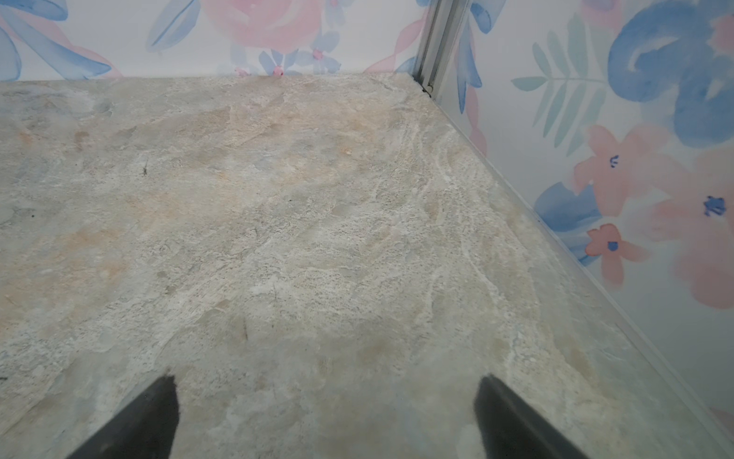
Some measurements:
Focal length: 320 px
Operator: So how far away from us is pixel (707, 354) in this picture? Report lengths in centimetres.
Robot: Approximately 25.0 centimetres.
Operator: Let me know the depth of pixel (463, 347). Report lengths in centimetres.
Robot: Approximately 19.4 centimetres.
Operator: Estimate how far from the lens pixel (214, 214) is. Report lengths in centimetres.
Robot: Approximately 22.7 centimetres.
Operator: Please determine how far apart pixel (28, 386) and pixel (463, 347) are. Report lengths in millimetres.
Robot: Approximately 227 millimetres.
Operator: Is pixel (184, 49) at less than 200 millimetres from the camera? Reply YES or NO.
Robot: NO.
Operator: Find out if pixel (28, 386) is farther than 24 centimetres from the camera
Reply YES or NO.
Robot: NO.
